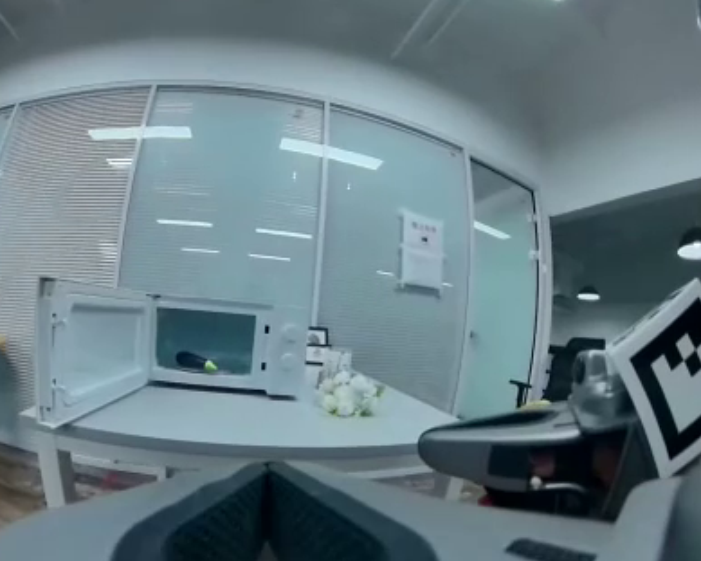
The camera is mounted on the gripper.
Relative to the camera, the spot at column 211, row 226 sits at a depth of 130 centimetres.
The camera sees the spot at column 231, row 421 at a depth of 45 centimetres.
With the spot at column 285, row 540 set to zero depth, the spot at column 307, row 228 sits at 144 centimetres.
